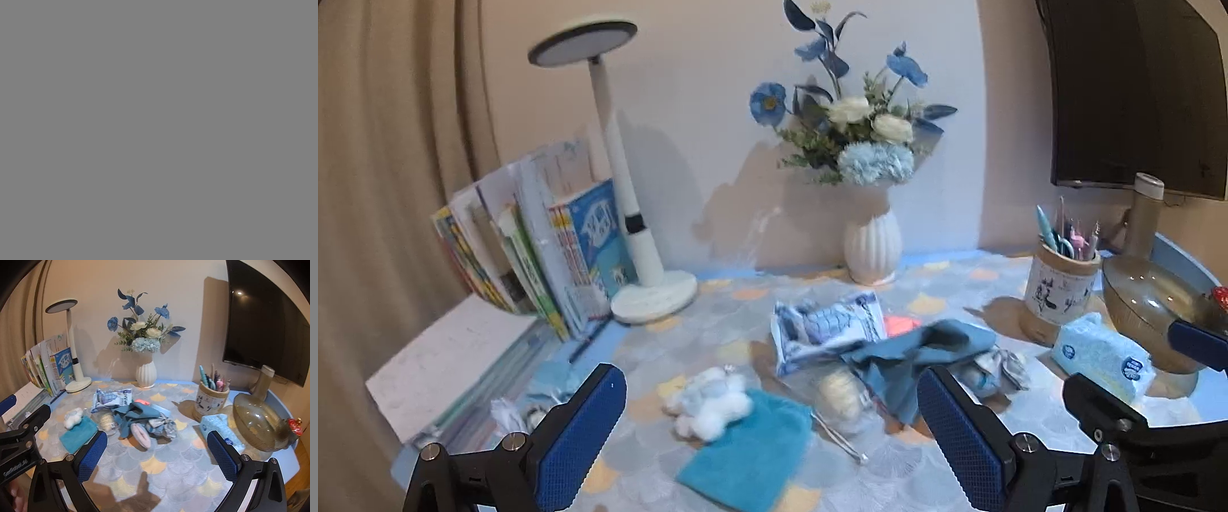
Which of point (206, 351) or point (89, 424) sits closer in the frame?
point (89, 424)

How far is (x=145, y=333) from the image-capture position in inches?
16.15

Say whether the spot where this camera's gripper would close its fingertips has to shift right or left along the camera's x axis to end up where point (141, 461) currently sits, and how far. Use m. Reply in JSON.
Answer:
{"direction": "left", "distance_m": 0.037}

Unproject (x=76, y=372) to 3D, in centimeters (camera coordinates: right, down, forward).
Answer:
(-42.8, -13.1, 52.5)

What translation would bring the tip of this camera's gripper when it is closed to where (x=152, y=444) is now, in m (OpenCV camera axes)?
(-0.012, 0.085, 0.162)

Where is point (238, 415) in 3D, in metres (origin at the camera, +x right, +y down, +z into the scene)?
(0.223, 0.050, 0.269)

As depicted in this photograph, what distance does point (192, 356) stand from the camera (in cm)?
52.3

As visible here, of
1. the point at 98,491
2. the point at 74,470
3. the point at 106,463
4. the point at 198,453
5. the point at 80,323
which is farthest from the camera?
the point at 80,323

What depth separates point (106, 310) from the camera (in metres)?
0.41

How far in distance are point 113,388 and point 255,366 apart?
679mm

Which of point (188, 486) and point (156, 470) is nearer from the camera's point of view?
point (188, 486)

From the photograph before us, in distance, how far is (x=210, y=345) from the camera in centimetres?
48.4

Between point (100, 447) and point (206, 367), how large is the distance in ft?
1.91

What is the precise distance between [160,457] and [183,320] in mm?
517

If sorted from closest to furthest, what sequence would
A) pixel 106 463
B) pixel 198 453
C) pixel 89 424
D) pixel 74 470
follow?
pixel 74 470, pixel 106 463, pixel 198 453, pixel 89 424

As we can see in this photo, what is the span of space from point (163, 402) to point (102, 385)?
300 mm

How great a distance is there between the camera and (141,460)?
0.819 feet

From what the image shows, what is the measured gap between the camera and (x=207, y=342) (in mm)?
476

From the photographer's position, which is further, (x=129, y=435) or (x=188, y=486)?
(x=129, y=435)

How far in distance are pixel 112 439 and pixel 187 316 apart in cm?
54.1

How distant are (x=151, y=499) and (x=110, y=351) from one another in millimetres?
601

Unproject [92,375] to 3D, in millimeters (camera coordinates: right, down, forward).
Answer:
(-367, -121, 609)

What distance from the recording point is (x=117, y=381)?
0.58 m

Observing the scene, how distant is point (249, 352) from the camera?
38.2 cm

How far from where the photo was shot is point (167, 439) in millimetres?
304

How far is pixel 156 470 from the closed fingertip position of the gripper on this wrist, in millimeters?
163

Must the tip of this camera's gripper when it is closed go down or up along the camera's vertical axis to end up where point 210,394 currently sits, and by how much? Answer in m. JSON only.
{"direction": "up", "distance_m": 0.044}
